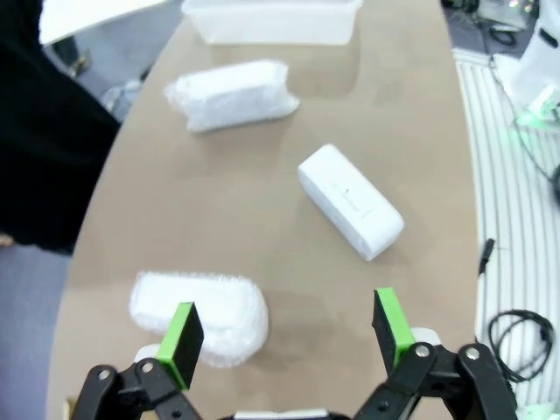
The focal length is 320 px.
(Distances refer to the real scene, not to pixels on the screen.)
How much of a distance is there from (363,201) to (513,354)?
0.407 meters

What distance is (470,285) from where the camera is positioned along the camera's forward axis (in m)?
0.350

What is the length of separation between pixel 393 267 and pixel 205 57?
0.508 metres

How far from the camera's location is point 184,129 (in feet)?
1.628

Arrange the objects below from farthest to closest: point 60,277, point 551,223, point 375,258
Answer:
1. point 60,277
2. point 551,223
3. point 375,258

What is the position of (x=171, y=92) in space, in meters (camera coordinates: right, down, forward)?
(-0.166, -0.180, 0.423)

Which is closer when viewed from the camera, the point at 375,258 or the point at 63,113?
the point at 375,258

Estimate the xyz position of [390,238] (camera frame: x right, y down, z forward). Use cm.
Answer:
(11.3, 2.5, 32.8)

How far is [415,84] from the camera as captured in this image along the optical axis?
18.63 inches

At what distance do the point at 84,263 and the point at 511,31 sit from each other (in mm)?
2805

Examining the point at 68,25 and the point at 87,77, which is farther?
the point at 87,77

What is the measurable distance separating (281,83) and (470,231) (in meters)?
0.324

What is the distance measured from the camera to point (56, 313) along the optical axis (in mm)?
1407

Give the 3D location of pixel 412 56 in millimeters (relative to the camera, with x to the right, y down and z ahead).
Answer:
(232, -289, 497)

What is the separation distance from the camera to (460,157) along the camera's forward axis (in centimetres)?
41.5

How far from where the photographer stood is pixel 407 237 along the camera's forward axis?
1.263 ft

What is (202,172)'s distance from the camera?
46.0 cm

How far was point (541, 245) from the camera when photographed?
1.545ft

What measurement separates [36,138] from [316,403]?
1.981ft

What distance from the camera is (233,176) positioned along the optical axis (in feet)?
1.479

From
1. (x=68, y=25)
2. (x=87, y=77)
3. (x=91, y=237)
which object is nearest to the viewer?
(x=91, y=237)

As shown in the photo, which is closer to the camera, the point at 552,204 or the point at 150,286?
the point at 150,286

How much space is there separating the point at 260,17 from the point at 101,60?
2.340 m
